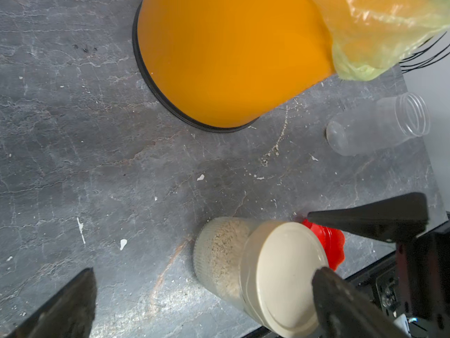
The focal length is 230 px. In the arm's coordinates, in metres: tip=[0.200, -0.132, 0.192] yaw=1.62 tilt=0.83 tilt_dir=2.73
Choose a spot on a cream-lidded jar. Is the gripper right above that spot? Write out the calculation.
Cream-lidded jar: at (284, 275)
Where the gripper would land: (130, 233)
Error right in the picture ≈ 0.098 m
Error up in the picture ≈ -0.023 m
Picture right, in the arm's axes = (cos(yaw), sin(yaw)) = (cos(1.62), sin(1.62)) = (-0.049, 0.999)
Picture up, in the arm's axes = (-sin(yaw), cos(yaw)) = (-0.999, -0.049)
Move = error right × picture right + error up × picture up = 0.098 × (-0.049, 0.999) + (-0.023) × (-0.999, -0.049) = (0.018, 0.099) m
Goal = tip + move = (0.200, -0.132) + (0.018, 0.099) = (0.218, -0.033) m
Length of the move = √(0.018² + 0.099²) = 0.101 m
Lined up (within 0.02 m)? 0.101 ≥ 0.02, so no
